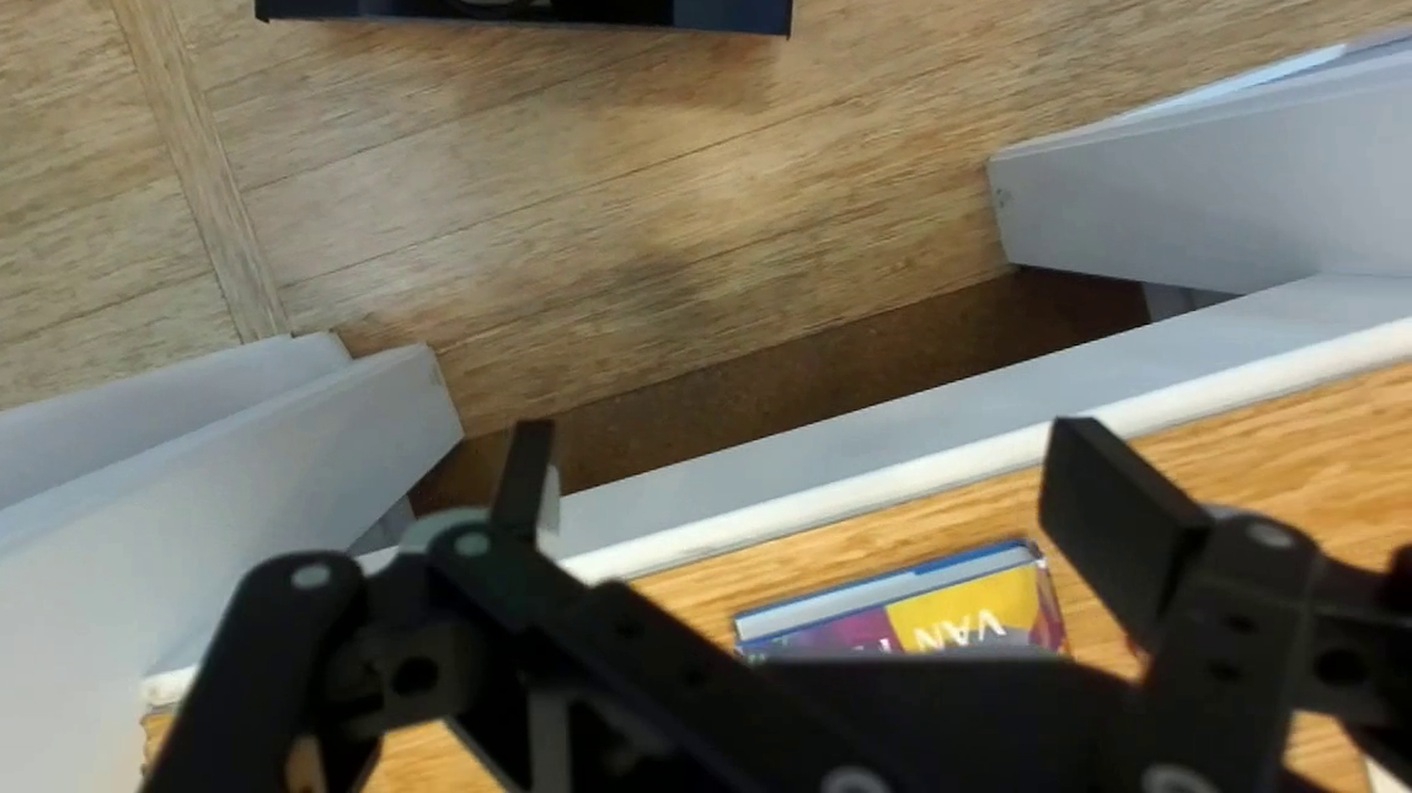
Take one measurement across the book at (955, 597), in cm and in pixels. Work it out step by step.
Real size ~ 13.4 cm
Edges: (775, 603), (1055, 595)
Apparent size = sqrt((1055 - 775)**2 + (603 - 595)**2) = 280 px
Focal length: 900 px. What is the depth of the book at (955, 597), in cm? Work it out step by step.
Depth = focal length * real size / apparent size = 900 * 13.4 / 280 = 43.1 cm
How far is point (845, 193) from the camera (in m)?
1.159
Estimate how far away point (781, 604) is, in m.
0.471
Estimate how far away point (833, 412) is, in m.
1.207
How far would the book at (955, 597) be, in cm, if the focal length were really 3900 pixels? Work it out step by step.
Depth = focal length * real size / apparent size = 3900 * 13.4 / 280 = 186.6 cm
